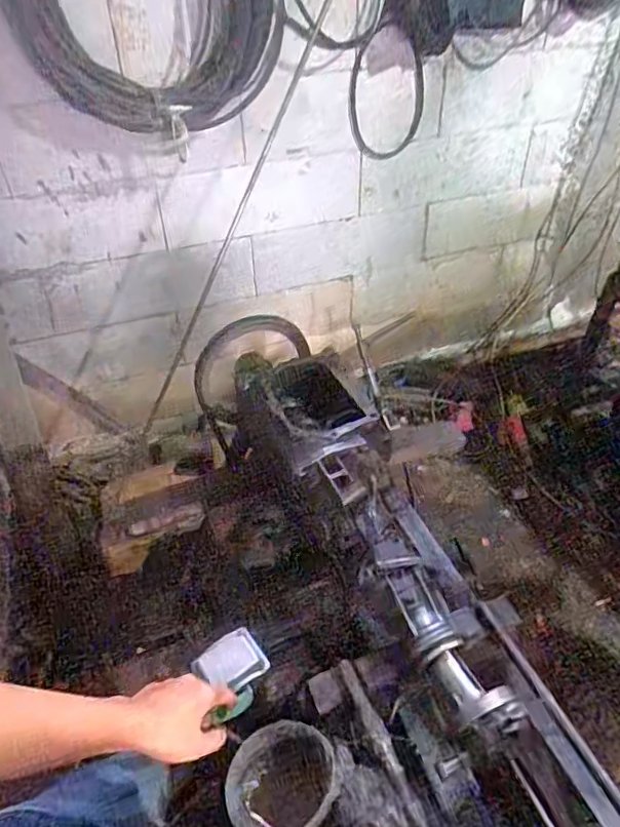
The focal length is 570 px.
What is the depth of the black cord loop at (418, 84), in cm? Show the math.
Edge pixels: (386, 23), (377, 161)
True span ≈ 37.7 cm
Apparent span = √((386 - 377)² + (161 - 23)²) = 138 px
Distance from the camera = focal length · true span / apparent span = 570 · 37.7 / 138 = 155.7 cm
